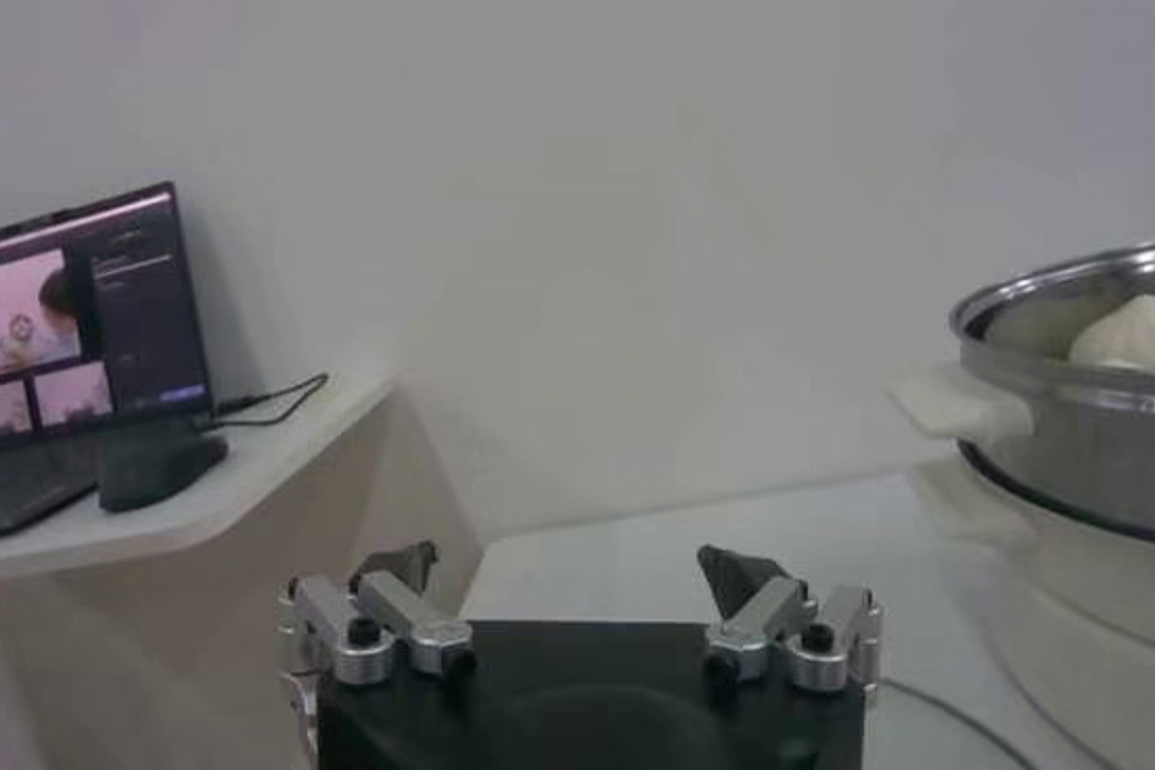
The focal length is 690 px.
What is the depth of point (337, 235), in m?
0.73
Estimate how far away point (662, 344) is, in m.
0.70
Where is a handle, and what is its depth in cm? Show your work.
Location: (957, 406)
Edge pixels: (889, 395), (1030, 410)
Apparent span = √((1030 − 889)² + (410 − 395)²) = 142 px
Physical span ≈ 6.8 cm
Depth = focal length × physical span / apparent span = 690 × 6.8 / 142 = 33.0 cm
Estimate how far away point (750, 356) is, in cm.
68.5
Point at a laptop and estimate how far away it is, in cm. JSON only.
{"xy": [55, 300], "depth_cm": 75.4}
